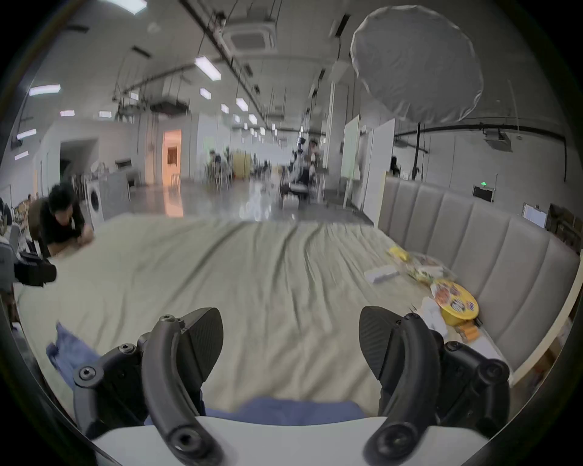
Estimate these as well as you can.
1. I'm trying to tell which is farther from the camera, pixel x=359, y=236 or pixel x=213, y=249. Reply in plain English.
Between pixel x=213, y=249 and pixel x=359, y=236, the one that lies farther from the camera is pixel x=359, y=236.
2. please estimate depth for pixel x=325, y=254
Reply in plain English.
Seen from the camera, pixel x=325, y=254 lies at a depth of 27.0 inches.
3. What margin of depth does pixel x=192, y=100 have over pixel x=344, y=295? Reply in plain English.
The distance from the camera to pixel x=192, y=100 minus the distance to pixel x=344, y=295 comes out to 180.1 inches.
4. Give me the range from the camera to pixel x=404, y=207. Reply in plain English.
Pixel x=404, y=207 appears at a camera distance of 30.0 inches.
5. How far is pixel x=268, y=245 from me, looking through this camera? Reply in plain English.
Pixel x=268, y=245 sits 28.4 inches from the camera.
